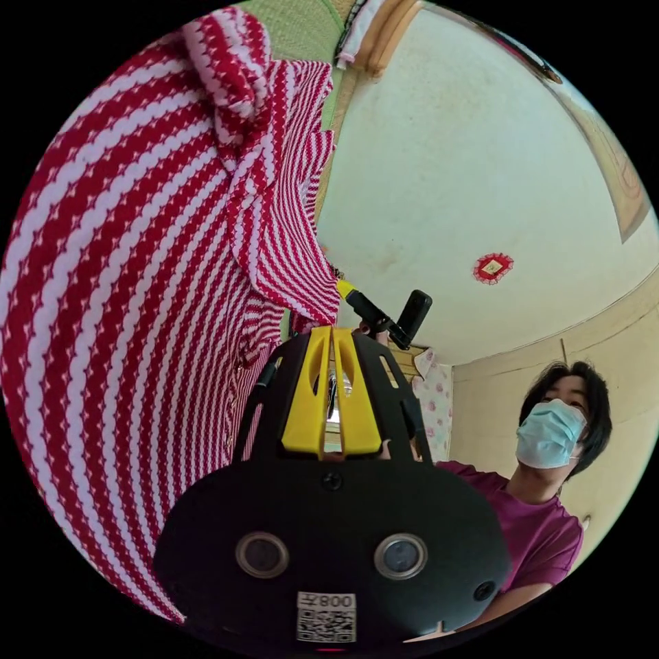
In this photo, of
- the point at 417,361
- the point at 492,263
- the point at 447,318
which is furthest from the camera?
the point at 417,361

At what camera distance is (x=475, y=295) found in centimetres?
152.6

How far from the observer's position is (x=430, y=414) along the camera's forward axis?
258.5 cm

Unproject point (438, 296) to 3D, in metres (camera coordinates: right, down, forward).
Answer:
(1.054, -0.380, 1.704)

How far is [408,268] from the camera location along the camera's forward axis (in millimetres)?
1464

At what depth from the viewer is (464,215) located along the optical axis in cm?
87.8

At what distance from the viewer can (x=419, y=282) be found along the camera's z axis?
159.7 cm

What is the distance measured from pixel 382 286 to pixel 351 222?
77.1cm

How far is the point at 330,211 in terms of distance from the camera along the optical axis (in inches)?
43.80

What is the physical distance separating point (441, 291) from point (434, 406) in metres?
1.934

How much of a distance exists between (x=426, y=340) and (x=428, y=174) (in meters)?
2.425

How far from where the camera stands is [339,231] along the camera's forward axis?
126.7 centimetres

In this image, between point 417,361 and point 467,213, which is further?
point 417,361

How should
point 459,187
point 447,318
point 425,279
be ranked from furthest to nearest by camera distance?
1. point 447,318
2. point 425,279
3. point 459,187

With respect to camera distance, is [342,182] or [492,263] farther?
[492,263]

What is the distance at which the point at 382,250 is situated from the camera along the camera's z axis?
136.0 cm

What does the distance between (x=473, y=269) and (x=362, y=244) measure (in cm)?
93.2

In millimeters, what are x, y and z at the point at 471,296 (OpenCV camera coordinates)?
(1365, -374, 1553)

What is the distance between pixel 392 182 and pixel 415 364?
2587 mm

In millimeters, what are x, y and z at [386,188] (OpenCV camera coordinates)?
(312, -828, 880)

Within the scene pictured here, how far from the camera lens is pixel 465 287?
1.477 meters

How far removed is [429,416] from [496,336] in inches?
60.49

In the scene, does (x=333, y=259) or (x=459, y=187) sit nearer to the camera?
(x=459, y=187)
